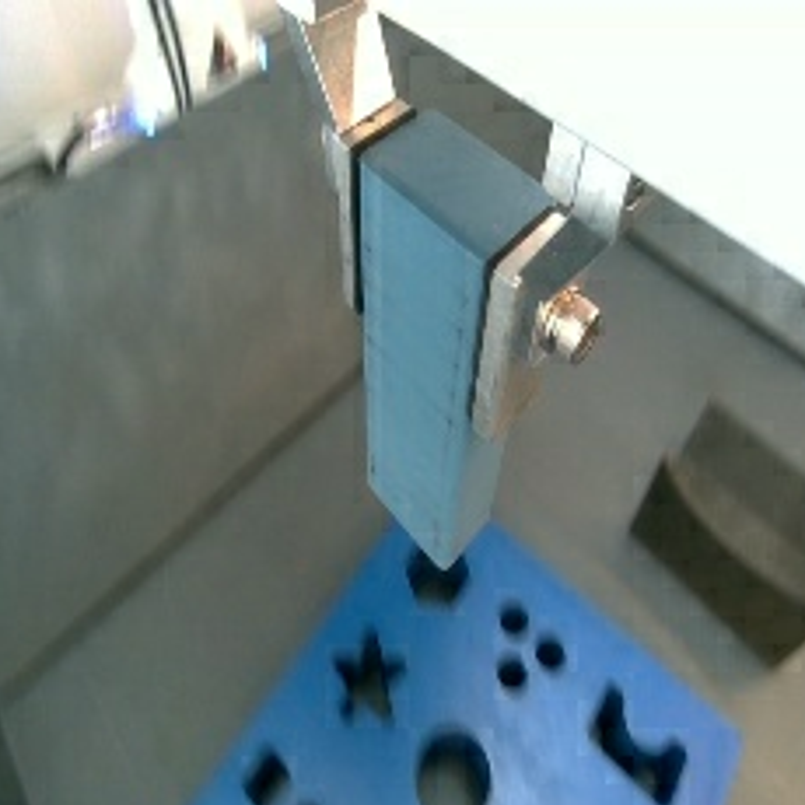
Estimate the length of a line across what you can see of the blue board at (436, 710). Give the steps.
True span: about 25.8 cm
Edges: (264, 710), (708, 710)
Apparent span = 708 - 264 = 444 px
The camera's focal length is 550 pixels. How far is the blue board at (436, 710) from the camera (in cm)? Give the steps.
Distance from the camera = focal length * true span / apparent span = 550 * 25.8 / 444 = 32.0 cm
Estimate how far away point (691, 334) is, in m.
0.516
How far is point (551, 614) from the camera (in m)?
0.342
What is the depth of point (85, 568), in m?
0.392
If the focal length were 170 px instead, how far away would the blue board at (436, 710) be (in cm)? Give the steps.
Distance from the camera = focal length * true span / apparent span = 170 * 25.8 / 444 = 9.9 cm
